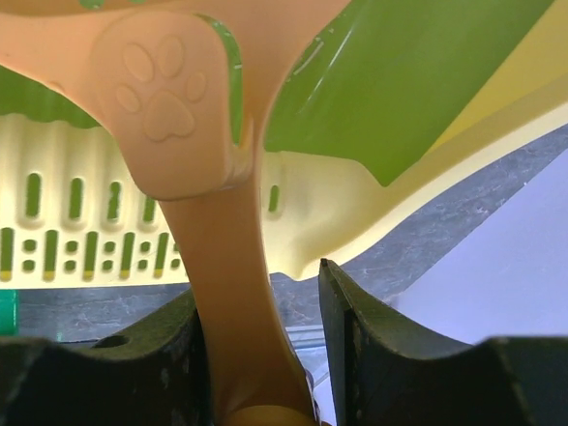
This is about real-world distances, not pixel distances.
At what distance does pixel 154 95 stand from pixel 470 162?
109mm

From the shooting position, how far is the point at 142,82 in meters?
0.063

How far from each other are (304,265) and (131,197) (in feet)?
0.268

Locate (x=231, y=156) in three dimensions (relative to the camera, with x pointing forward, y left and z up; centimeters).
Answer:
(6.9, 1.0, 1.0)

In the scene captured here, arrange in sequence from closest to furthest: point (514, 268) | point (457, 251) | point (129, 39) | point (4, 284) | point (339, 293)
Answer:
point (129, 39) → point (339, 293) → point (4, 284) → point (514, 268) → point (457, 251)

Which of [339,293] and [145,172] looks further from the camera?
[339,293]

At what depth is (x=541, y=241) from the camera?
16.02 inches

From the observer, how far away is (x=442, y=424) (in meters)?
0.048

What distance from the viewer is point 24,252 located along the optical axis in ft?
0.417

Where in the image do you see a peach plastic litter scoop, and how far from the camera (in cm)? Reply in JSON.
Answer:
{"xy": [165, 104], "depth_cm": 6.4}

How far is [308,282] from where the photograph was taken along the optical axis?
40.4 centimetres

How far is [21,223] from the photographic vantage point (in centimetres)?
12.1

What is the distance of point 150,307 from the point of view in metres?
0.346

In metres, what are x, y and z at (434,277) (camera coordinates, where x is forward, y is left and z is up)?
(0.500, -0.200, -0.086)

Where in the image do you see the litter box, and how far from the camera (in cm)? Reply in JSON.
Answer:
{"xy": [69, 240], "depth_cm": 13.1}

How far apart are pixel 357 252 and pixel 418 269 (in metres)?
0.328

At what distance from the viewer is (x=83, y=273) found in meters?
0.143

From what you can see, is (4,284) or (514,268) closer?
(4,284)

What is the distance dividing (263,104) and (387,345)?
1.98 inches
